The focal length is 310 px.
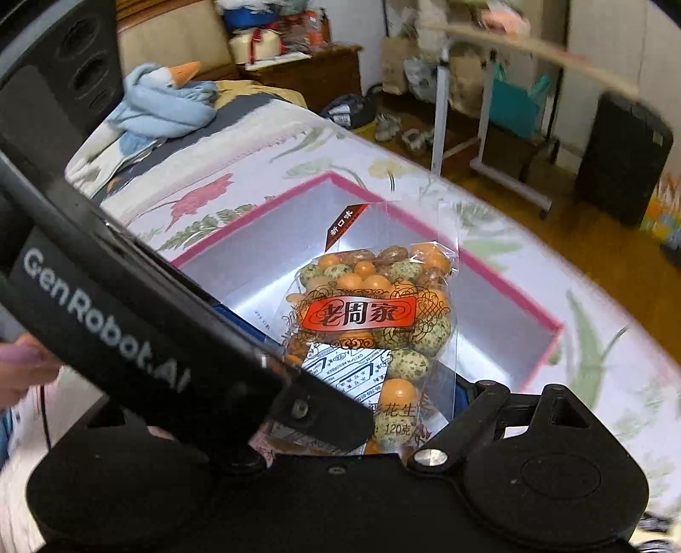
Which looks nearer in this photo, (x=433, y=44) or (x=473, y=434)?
(x=473, y=434)

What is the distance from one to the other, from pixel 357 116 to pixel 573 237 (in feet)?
3.080

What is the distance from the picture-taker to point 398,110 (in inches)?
60.56

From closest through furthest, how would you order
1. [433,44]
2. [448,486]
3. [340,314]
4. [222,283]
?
1. [448,486]
2. [340,314]
3. [222,283]
4. [433,44]

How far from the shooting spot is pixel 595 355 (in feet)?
0.886

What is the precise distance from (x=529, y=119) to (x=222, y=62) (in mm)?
1295

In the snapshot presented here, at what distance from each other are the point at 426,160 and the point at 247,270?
3.896 feet

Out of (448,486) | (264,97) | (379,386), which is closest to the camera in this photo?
(448,486)

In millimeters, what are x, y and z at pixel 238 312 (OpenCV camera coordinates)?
(-116, 21, 372)

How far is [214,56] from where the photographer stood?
0.894m

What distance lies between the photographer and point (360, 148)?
0.583m

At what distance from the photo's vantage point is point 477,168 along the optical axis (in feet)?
3.730

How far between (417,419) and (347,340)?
45 millimetres

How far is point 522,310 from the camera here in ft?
0.710

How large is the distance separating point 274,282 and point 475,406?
339 millimetres

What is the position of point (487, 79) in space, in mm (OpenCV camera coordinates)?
(553, -785, 860)

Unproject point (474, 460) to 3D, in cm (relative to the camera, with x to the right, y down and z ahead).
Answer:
(2.8, 3.2, 5.2)

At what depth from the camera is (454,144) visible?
111.7cm

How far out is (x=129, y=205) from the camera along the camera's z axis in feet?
1.925

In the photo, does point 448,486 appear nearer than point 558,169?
Yes

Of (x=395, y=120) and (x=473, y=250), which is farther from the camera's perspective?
(x=395, y=120)

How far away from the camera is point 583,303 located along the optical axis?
0.316 meters

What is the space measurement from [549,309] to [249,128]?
765mm
